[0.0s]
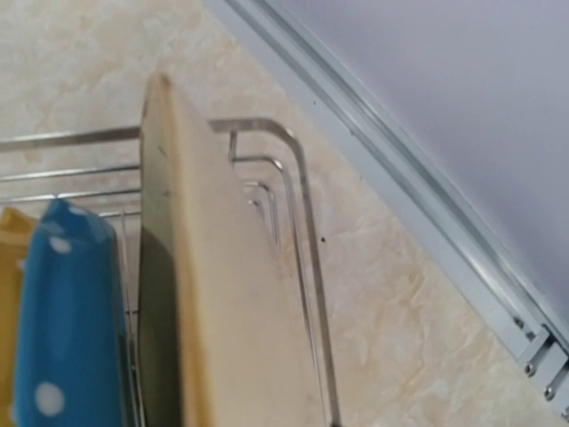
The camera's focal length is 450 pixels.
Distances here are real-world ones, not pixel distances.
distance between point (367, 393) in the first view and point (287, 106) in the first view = 22 cm.
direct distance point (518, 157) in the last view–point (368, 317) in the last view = 15 cm.
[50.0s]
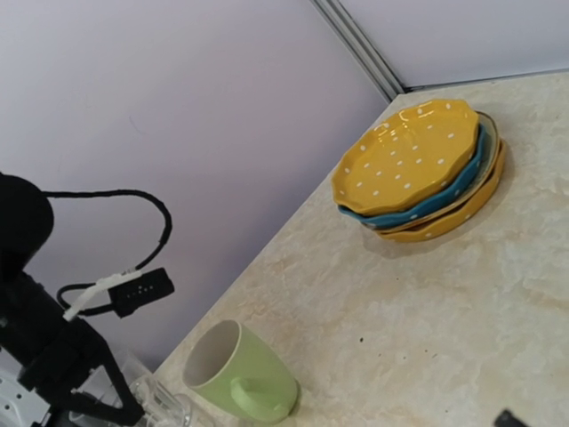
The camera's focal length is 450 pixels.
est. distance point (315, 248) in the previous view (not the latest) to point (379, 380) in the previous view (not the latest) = 10 cm.
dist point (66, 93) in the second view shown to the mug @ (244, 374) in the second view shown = 51 cm.
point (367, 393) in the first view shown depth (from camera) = 30 cm.
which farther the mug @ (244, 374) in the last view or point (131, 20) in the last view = Point (131, 20) in the last view.
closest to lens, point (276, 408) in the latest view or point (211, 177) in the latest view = Point (276, 408) in the latest view.
